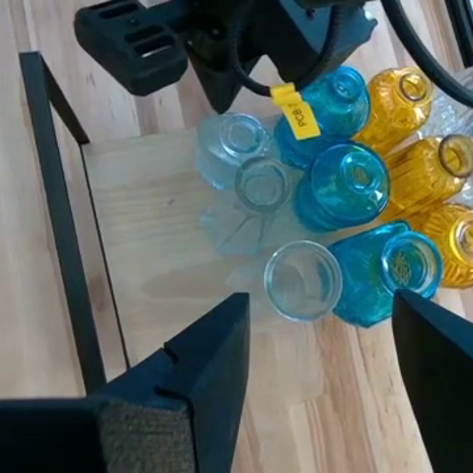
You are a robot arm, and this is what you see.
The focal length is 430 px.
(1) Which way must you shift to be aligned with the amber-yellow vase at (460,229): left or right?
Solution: Right
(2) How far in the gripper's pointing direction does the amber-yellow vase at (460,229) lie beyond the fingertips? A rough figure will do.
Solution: 0.22 metres
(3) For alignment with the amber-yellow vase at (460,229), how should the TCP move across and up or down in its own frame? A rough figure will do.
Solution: 0.13 metres right, 0.06 metres down
